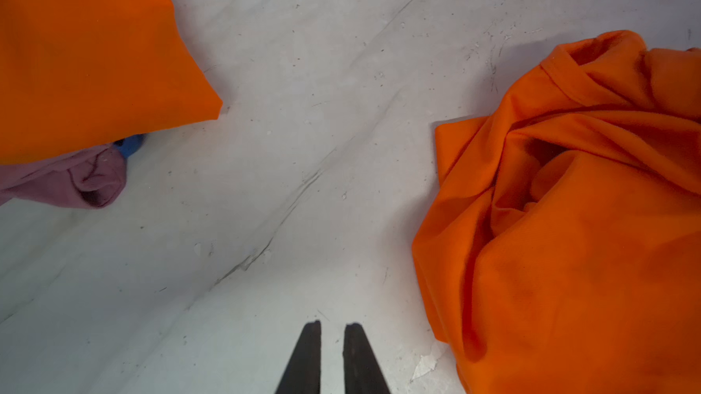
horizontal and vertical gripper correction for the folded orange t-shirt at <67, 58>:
left: 17.2 centimetres; up: 8.2 centimetres
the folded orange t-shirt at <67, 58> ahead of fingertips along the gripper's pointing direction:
12.4 centimetres
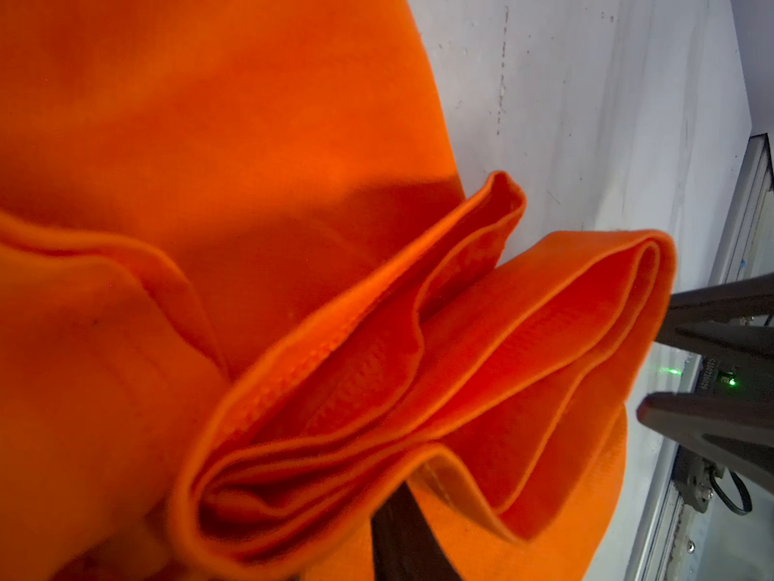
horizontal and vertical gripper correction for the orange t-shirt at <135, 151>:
left: 4.0 centimetres; up: 8.1 centimetres
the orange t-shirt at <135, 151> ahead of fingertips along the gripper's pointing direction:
0.6 centimetres
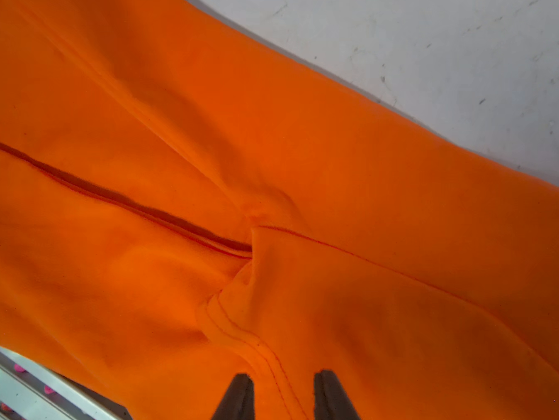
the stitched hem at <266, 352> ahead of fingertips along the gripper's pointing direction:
4.0 centimetres
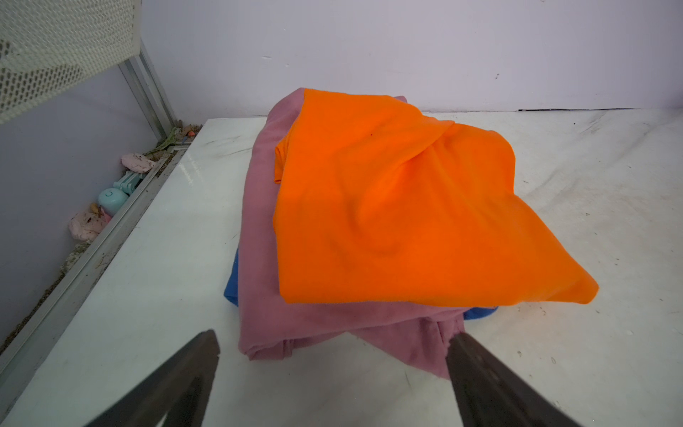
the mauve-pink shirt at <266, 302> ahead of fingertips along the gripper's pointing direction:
4.3 centimetres
